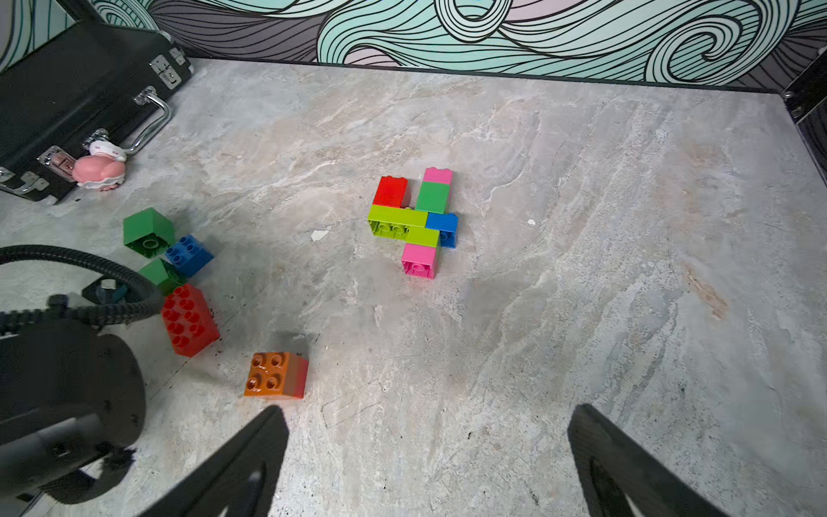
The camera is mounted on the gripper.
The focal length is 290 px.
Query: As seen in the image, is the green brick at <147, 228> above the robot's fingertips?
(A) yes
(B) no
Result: A
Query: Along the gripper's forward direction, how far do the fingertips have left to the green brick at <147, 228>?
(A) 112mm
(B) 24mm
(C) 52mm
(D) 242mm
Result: D
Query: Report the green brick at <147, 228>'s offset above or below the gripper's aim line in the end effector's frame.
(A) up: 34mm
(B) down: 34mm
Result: B
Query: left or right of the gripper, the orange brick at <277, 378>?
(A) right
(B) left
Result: B
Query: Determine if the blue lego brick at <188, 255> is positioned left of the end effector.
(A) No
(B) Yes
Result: B
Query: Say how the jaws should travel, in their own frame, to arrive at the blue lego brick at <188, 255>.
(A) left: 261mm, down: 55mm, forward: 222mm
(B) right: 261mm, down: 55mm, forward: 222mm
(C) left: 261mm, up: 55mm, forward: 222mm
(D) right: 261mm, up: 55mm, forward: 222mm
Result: A
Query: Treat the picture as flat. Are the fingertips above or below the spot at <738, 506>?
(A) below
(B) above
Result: B
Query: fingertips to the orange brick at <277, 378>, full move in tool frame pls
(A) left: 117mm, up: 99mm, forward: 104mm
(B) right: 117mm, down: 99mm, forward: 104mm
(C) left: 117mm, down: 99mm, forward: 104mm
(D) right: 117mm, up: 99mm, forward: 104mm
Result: C
